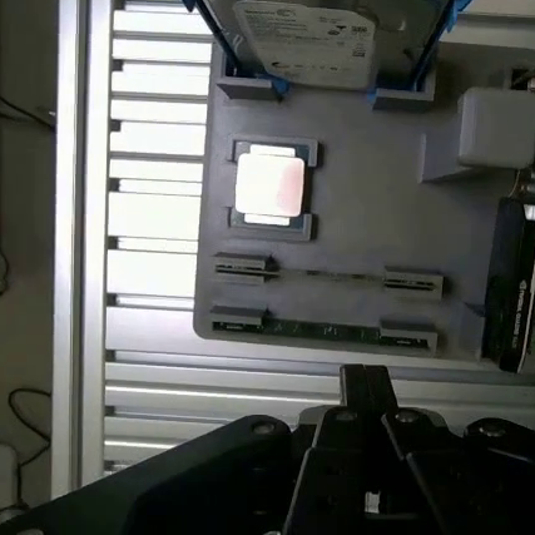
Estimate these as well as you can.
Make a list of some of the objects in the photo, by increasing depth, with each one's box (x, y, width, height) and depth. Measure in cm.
1. gray plastic block: [372, 66, 64, 47], 29.0 cm
2. gray plastic block: [212, 45, 70, 56], 29.3 cm
3. gray plastic block: [216, 253, 55, 33], 30.4 cm
4. gray plastic block: [383, 267, 61, 34], 30.6 cm
5. gray plastic block: [208, 306, 58, 22], 31.0 cm
6. gray plastic block: [231, 135, 88, 33], 31.1 cm
7. gray plastic block: [380, 319, 59, 34], 31.2 cm
8. gray plastic block: [228, 208, 86, 34], 31.5 cm

